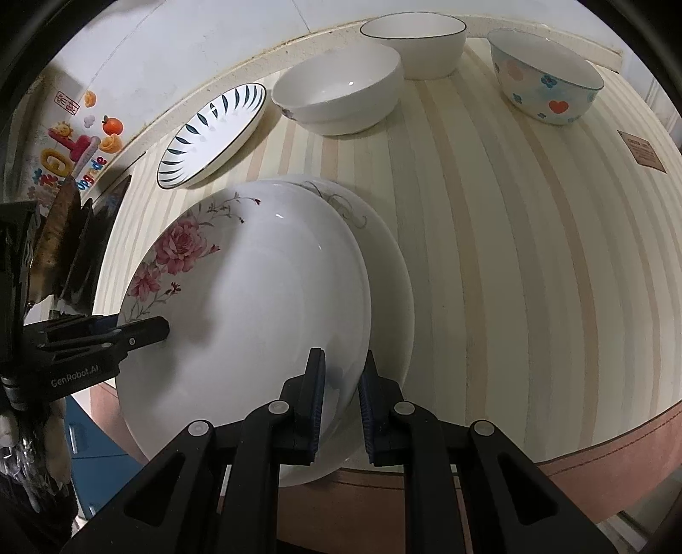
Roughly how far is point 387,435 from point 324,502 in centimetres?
14.2

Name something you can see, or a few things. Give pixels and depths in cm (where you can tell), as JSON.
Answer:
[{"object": "white rose bowl", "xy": [341, 94]}, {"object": "dark-rimmed white bowl", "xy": [416, 43]}, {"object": "heart-patterned bowl", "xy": [546, 81]}, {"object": "small brown label", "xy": [642, 151]}, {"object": "blue-petal plate", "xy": [209, 137], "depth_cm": 30.6}, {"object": "striped table", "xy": [533, 256], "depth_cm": 14.8}]

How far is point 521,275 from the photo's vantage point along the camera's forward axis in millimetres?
149

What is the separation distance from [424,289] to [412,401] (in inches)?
2.88

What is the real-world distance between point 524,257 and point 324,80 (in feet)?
0.922

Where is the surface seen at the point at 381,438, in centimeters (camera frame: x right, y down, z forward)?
(1.2, 4.3, 6.7)

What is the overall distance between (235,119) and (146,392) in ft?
1.150

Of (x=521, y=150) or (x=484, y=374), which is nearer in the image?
(x=484, y=374)

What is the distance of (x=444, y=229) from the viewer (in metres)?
0.173

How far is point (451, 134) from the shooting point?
189mm

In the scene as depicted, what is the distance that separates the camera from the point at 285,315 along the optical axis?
15.3 cm

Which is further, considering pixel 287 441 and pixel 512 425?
pixel 512 425

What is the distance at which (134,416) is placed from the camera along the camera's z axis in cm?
12.8

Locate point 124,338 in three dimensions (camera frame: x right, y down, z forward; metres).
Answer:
(-0.152, 0.036, 0.136)

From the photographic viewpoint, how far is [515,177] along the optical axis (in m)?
0.163

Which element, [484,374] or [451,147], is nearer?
[484,374]

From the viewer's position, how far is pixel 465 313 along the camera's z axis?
0.156 meters

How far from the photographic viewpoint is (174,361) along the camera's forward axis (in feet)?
0.552
